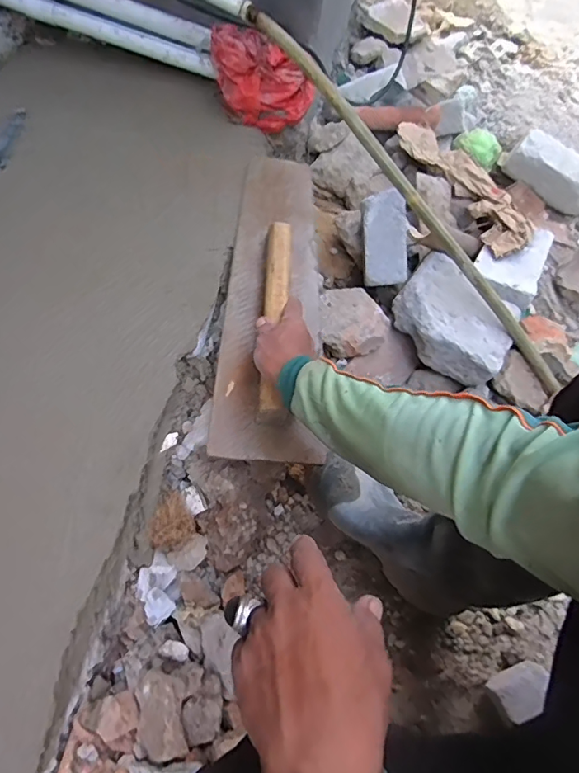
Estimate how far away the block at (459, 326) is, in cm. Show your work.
Opposite edges: (413, 272), (494, 377)
Actual size ≈ 22.6 cm
Apparent size = √((494 - 413)² + (377 - 272)²) = 133 px
Focal length ≈ 480 px
Depth = focal length × actual size / apparent size = 480 × 22.6 / 133 = 81.6 cm
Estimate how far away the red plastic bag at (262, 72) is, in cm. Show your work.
Opposite edges: (210, 32), (300, 122)
Actual size ≈ 21.9 cm
Apparent size = √((300 - 210)² + (122 - 32)²) = 127 px
Depth = focal length × actual size / apparent size = 480 × 21.9 / 127 = 82.8 cm
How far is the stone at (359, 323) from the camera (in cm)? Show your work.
Opposite edges: (352, 287), (352, 358)
Actual size ≈ 12.3 cm
Apparent size = 358 - 287 = 71 px
Depth = focal length × actual size / apparent size = 480 × 12.3 / 71 = 83.2 cm
